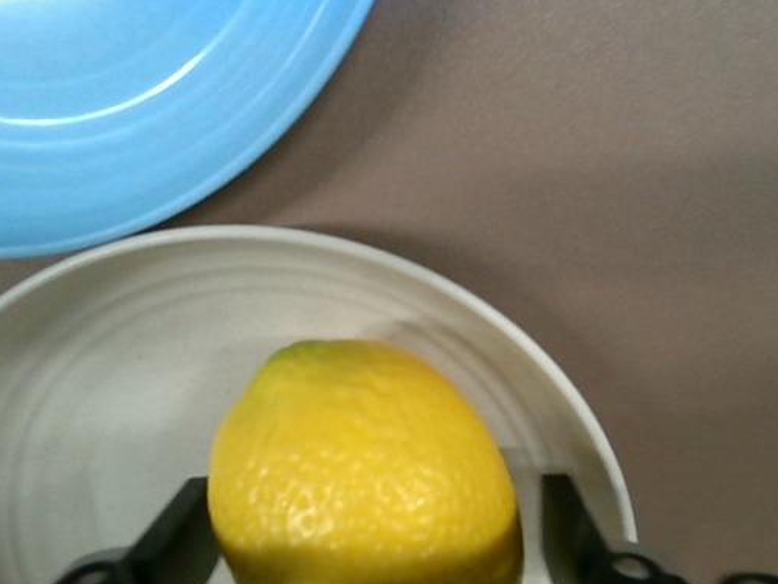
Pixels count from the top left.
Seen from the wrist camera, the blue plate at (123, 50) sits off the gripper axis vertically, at 11.4 cm up.
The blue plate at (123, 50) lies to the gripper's left.
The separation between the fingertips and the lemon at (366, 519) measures 5.4 cm.
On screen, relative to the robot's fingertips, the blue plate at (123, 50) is higher.
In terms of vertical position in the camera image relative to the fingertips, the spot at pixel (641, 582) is further down.
